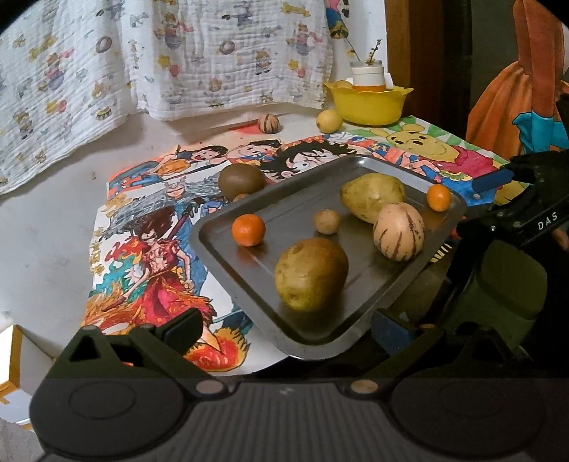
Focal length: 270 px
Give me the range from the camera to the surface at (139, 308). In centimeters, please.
22.4 centimeters

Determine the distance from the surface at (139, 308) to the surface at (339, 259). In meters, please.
0.193 meters

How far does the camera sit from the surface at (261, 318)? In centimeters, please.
18.7 centimeters

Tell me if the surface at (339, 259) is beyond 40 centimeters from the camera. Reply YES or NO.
NO

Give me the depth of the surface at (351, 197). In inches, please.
10.7 inches

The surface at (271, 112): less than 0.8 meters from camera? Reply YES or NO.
YES

